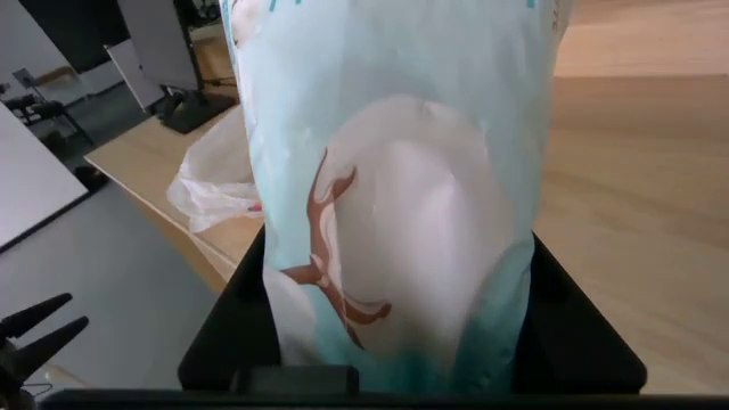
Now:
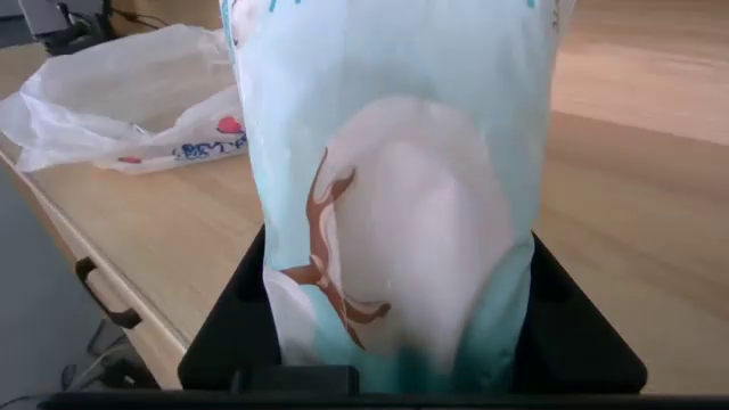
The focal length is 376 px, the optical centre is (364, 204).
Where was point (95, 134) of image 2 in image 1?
[233, 197]
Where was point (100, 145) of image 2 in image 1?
[238, 204]
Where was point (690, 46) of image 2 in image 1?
out of view
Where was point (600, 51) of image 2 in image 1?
[631, 17]
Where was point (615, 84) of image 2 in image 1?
[654, 42]
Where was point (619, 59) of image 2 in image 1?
[652, 20]
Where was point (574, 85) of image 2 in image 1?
[613, 51]
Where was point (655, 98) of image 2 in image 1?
[699, 46]
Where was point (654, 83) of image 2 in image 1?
[695, 33]
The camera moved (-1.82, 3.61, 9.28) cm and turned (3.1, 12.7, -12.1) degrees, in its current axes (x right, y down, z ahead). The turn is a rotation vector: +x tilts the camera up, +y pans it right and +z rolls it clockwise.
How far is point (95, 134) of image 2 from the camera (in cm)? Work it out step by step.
Match in image 1: (233, 197)
Lens distortion: small
Without the rotation = (233, 197) rotated by (-3.1, -12.7, 12.1) degrees = (134, 178)
Disparity in y = 178 - 134 = 44 px
Pixels from centre = 178 - 204 = -26 px
Depth = (focal length * move down - pixels from centre * move ahead) / disparity = (376 * 3.61 - (-26) * 9.28) / 44 = (1357.36 - (-241.28)) / 44 = 1598.64 / 44 = 36.3 cm
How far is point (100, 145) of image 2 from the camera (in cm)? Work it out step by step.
Match in image 1: (238, 204)
Lens distortion: small
Without the rotation = (238, 204) rotated by (-3.1, -12.7, 12.1) degrees = (138, 187)
Disparity in y = 187 - 145 = 42 px
Pixels from centre = 187 - 204 = -17 px
Depth = (focal length * move down - pixels from centre * move ahead) / disparity = (376 * 3.61 - (-17) * 9.28) / 42 = (1357.36 - (-157.76)) / 42 = 1515.12 / 42 = 36.1 cm
